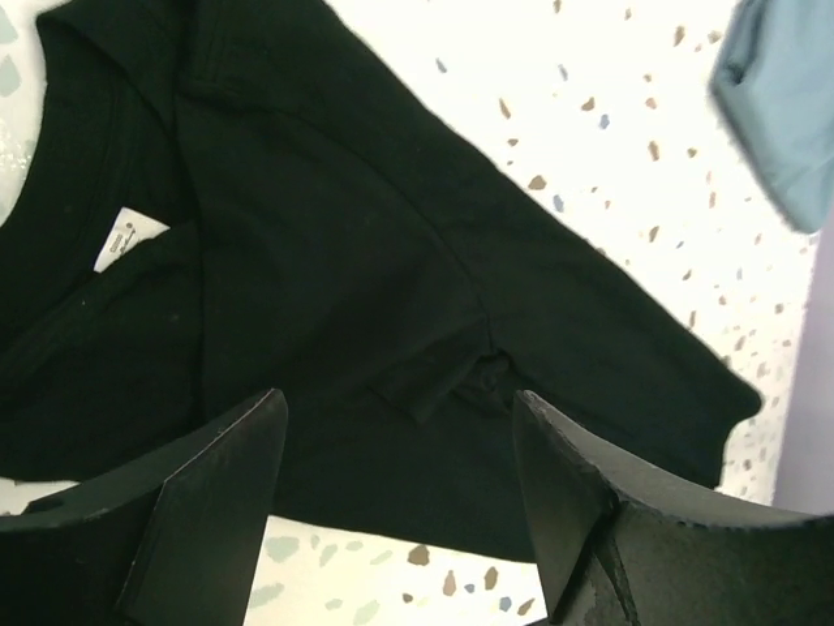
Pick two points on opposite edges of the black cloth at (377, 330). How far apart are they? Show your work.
Physical size ≈ 24.5 cm
Endpoints: (346, 527), (415, 98)
Apparent size = √((415 - 346)² + (527 - 98)²) = 435 px
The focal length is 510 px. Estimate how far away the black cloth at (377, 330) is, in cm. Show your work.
Depth = focal length × physical size / apparent size = 510 × 24.5 / 435 = 28.7 cm
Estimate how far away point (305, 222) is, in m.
0.26
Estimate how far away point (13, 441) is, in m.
0.20
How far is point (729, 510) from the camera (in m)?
0.07
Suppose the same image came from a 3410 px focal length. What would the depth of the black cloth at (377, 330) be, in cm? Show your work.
Depth = focal length × physical size / apparent size = 3410 × 24.5 / 435 = 192.1 cm
